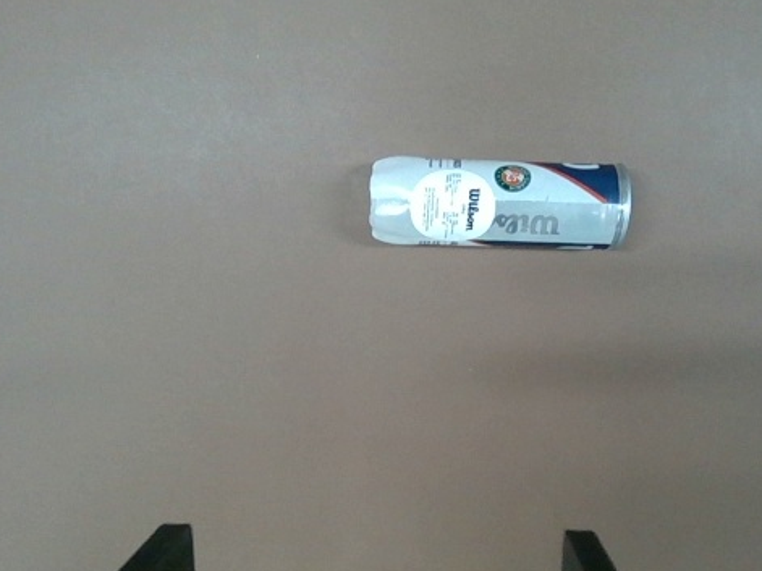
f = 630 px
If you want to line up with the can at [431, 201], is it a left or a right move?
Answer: right
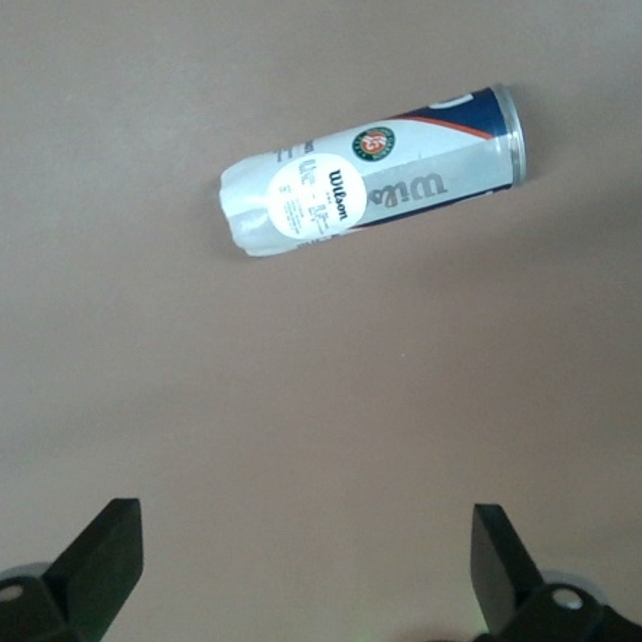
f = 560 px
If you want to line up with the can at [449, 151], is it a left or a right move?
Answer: right
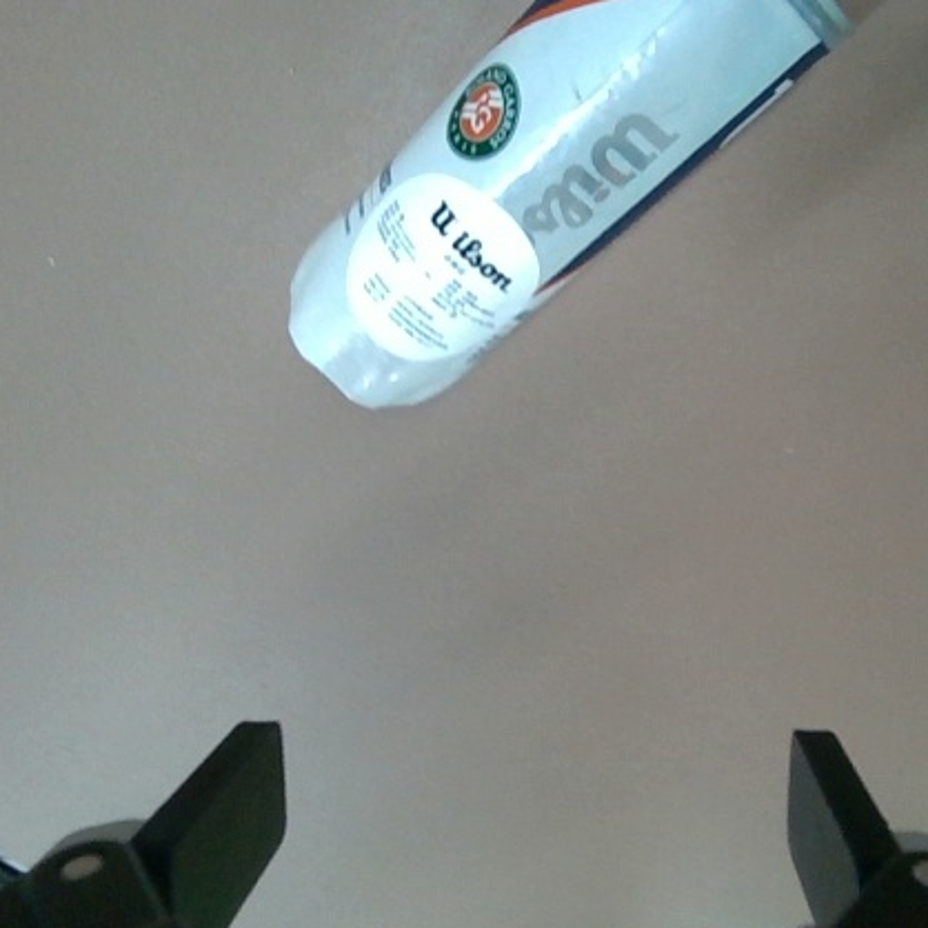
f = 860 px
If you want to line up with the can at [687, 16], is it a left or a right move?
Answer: right
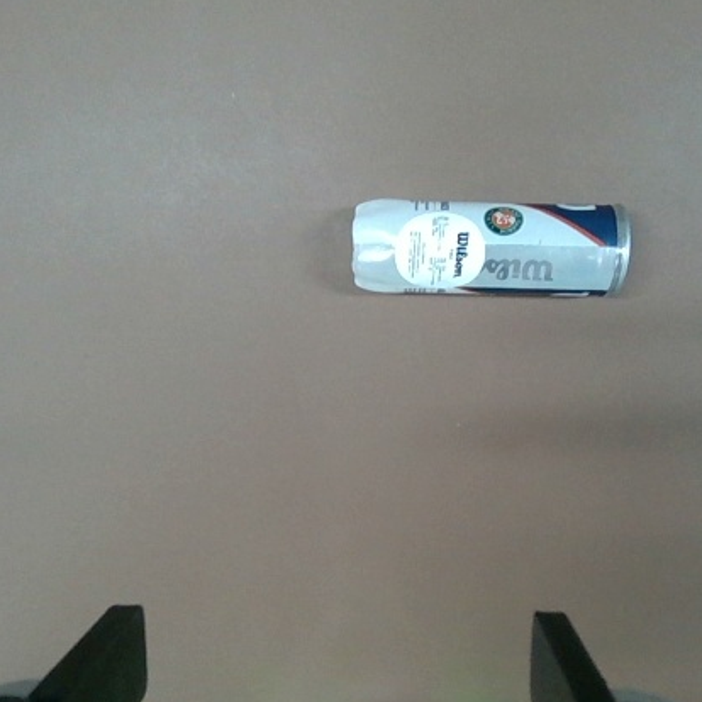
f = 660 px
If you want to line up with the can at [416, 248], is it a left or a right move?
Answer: right
